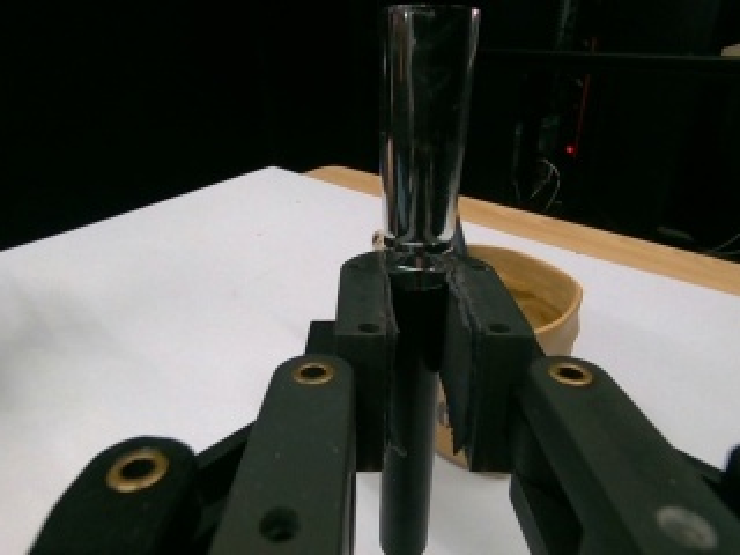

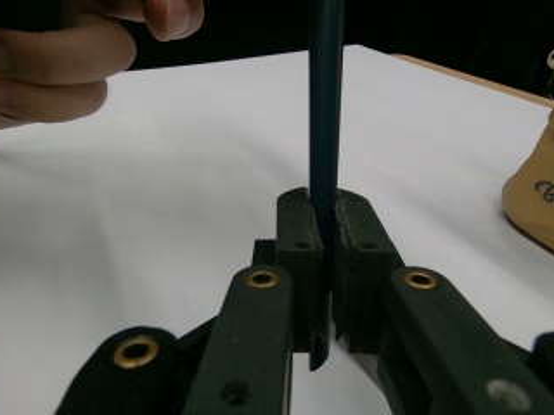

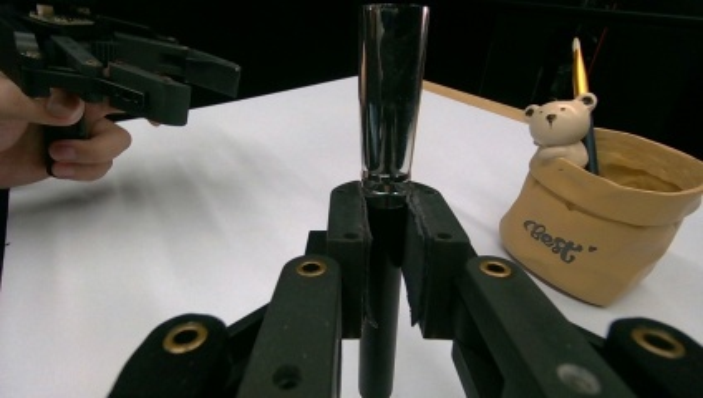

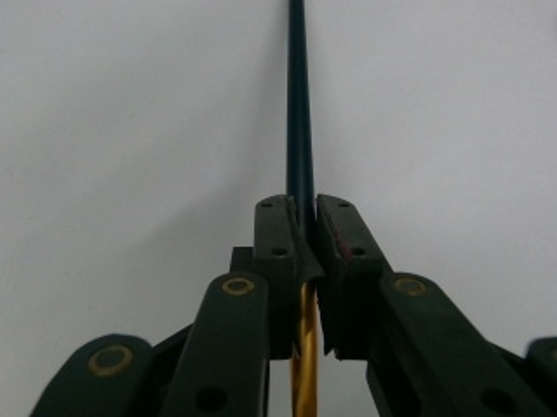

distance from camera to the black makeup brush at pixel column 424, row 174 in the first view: 8.6 cm
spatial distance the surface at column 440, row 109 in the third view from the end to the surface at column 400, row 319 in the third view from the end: 36.3 cm
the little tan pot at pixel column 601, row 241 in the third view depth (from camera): 18.0 cm
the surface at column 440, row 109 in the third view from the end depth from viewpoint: 37.4 cm
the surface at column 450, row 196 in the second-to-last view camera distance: 29.8 cm
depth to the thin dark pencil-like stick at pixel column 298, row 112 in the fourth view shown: 10.4 cm
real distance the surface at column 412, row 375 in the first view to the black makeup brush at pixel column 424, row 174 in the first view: 3.6 cm
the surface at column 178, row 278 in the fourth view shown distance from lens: 13.6 cm
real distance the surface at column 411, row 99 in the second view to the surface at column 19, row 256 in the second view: 37.0 cm
